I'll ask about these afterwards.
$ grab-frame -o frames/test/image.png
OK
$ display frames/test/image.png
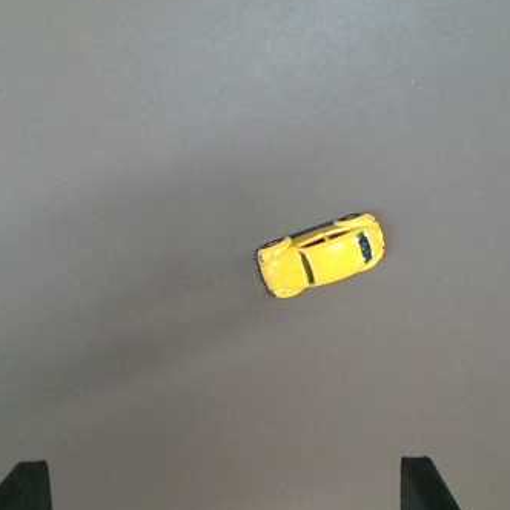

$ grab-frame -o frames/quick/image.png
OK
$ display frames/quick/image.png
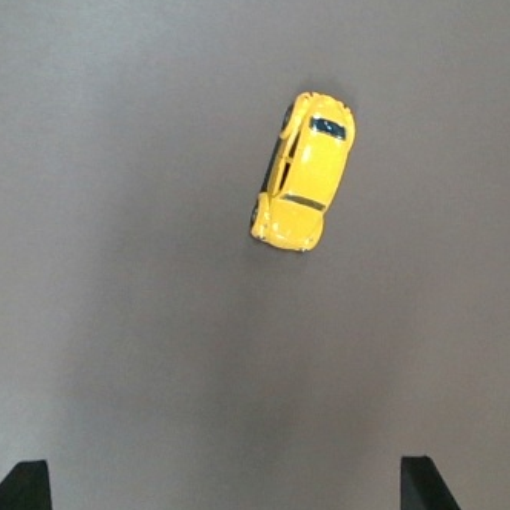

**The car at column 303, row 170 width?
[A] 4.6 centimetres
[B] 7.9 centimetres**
A

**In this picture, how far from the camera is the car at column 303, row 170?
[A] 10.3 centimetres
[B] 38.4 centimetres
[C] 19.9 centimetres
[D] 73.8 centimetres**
B

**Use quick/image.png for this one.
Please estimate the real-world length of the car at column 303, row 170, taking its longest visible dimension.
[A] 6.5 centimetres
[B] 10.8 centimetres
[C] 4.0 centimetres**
B

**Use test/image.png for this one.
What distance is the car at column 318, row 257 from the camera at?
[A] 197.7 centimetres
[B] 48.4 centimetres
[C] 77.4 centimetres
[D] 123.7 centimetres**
B

